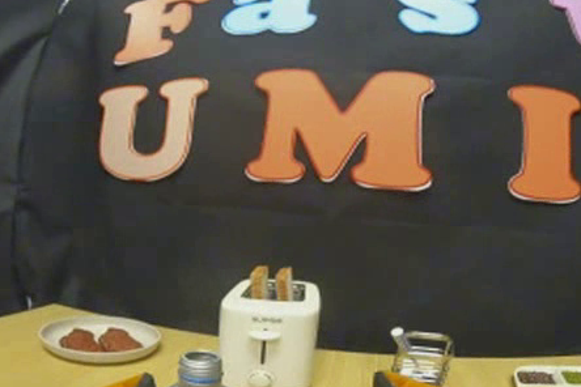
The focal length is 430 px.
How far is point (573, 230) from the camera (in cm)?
67.6
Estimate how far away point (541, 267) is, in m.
0.703
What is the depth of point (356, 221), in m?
0.812
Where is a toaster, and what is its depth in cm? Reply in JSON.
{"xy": [267, 328], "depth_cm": 54.1}
